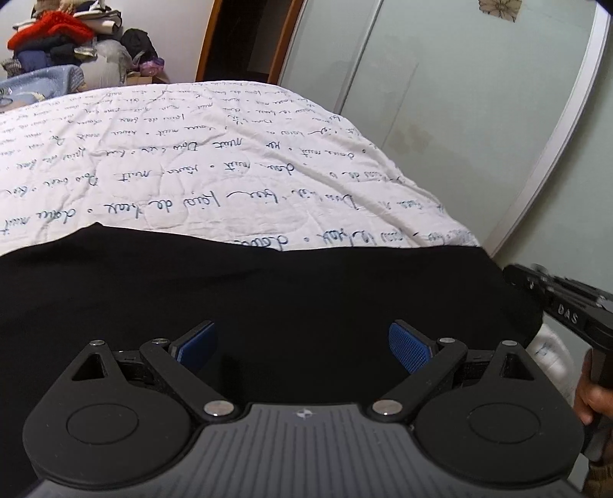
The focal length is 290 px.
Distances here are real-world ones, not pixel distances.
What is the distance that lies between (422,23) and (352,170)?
67.2 cm

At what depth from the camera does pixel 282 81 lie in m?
1.53

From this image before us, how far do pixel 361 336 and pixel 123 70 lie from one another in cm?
246.5

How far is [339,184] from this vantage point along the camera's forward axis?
0.34m

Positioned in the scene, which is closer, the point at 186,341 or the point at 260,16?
the point at 186,341

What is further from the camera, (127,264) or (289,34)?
(289,34)

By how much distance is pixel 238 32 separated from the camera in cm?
266.6

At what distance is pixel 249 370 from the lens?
0.534ft

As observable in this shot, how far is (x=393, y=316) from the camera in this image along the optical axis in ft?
0.73

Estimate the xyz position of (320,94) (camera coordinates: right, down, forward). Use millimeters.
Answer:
(73, -726, 1145)

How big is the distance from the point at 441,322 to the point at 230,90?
2.092ft

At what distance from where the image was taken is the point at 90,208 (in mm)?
215

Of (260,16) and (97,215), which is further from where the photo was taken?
(260,16)

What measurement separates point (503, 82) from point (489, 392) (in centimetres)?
70.8

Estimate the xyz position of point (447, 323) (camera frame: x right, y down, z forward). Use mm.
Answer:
(128, 60, 230)

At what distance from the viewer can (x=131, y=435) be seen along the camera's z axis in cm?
4.3

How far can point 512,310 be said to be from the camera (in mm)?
264

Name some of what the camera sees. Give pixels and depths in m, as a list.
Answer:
- bed (215, 161): 0.325 m
